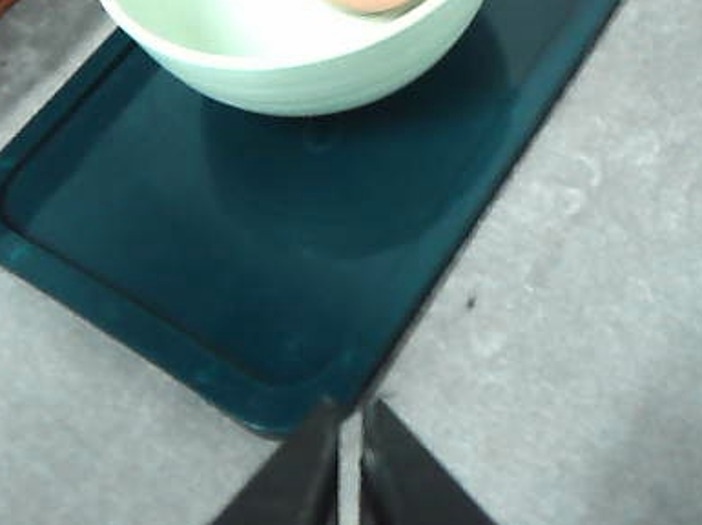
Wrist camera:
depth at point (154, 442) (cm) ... 24.5
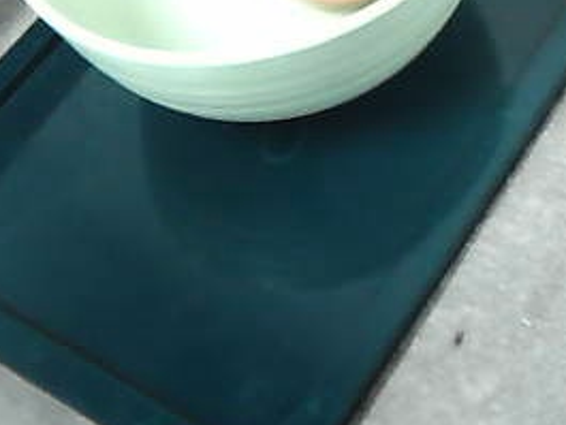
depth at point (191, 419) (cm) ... 24.1
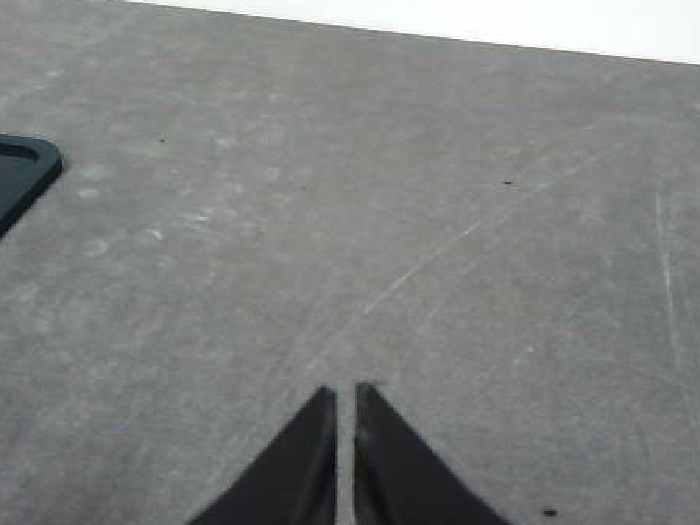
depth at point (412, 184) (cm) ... 44.1
